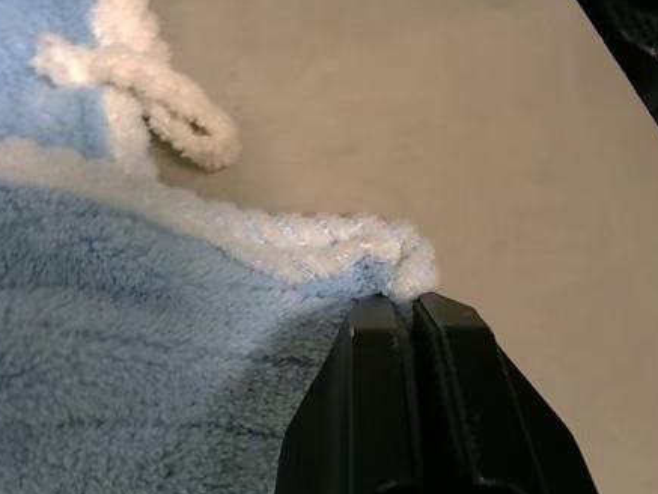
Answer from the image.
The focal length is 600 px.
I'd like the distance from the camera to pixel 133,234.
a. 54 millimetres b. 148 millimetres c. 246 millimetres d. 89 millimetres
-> d
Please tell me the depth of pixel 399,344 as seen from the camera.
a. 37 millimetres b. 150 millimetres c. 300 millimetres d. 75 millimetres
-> d
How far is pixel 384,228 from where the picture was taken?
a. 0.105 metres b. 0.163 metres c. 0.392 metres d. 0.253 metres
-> a
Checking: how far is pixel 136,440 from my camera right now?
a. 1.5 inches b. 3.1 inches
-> b
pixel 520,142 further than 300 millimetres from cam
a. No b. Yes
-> a
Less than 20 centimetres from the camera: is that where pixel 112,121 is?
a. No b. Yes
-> b
